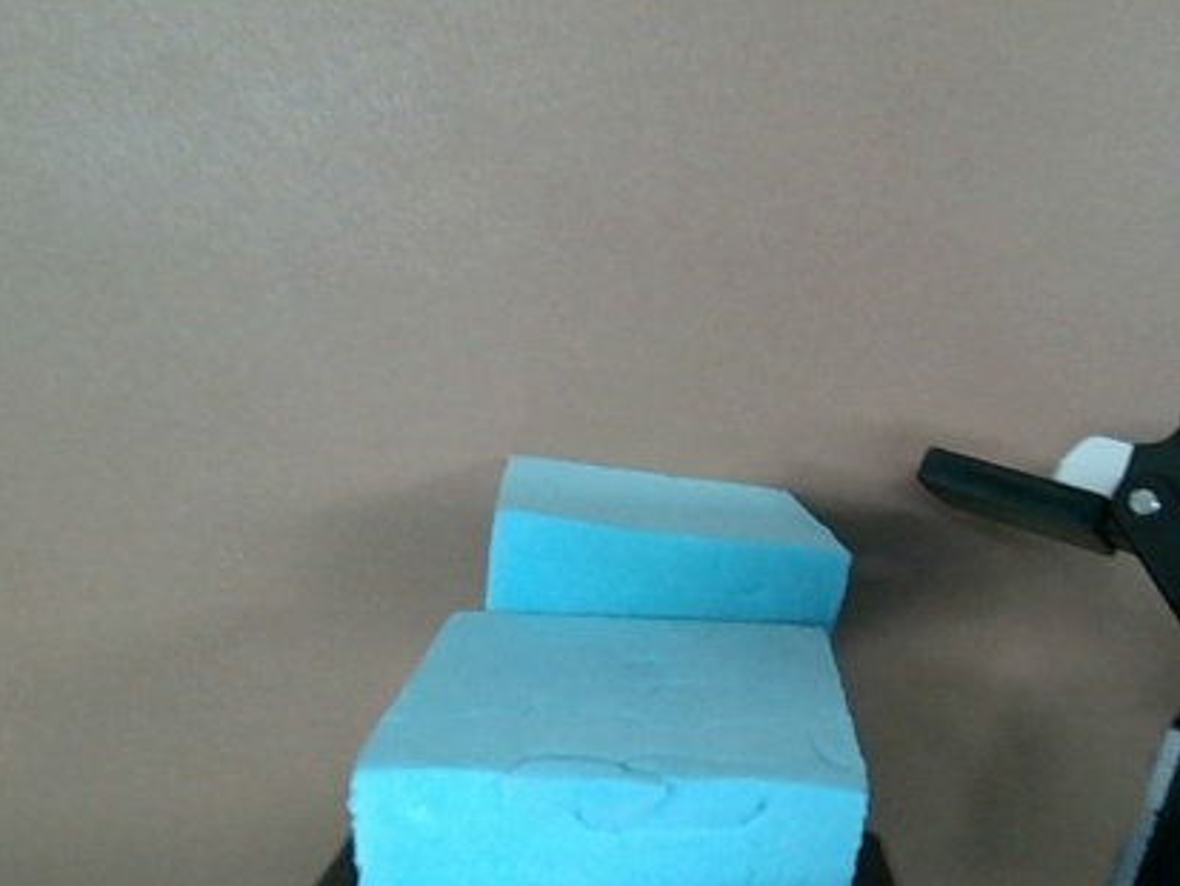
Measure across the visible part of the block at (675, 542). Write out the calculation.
Real size ≈ 6.2 cm
Edge pixels: (493, 533), (847, 552)
Size in the image = √((847 − 493)² + (552 − 533)²) = 355 px
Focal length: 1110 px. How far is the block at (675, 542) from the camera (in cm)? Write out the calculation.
Distance = focal length × real size / size in the image = 1110 × 6.2 / 355 = 19.4 cm
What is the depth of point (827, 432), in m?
0.250
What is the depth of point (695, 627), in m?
0.170
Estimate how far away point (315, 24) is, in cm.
22.4
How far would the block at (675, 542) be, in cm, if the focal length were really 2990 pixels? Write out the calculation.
Distance = focal length × real size / size in the image = 2990 × 6.2 / 355 = 52.2 cm
